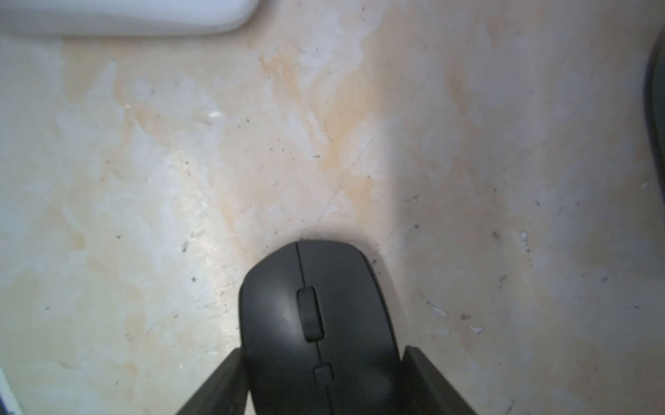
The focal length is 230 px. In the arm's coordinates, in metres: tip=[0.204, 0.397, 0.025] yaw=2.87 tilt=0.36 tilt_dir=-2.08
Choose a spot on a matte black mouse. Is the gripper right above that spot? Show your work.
Matte black mouse: pixel (317, 336)
Going straight down, the gripper lands at: (329, 349)
Offset right in the picture ≈ -0.005 m
Offset up in the picture ≈ 0.015 m
Picture right, in the arm's axes = (cos(yaw), sin(yaw)) = (cos(2.87), sin(2.87)) = (-0.963, 0.268)
Picture up, in the arm's axes = (-sin(yaw), cos(yaw)) = (-0.268, -0.963)
Move = offset right × picture right + offset up × picture up = -0.005 × (-0.963, 0.268) + 0.015 × (-0.268, -0.963) = (0.001, -0.016) m
Target = tip + move = (0.204, 0.397) + (0.001, -0.016) = (0.205, 0.381) m
Length of the move = √(0.001² + (-0.016)²) = 0.016 m
Lined up (within 0.02 m)? 0.016 < 0.02, so yes
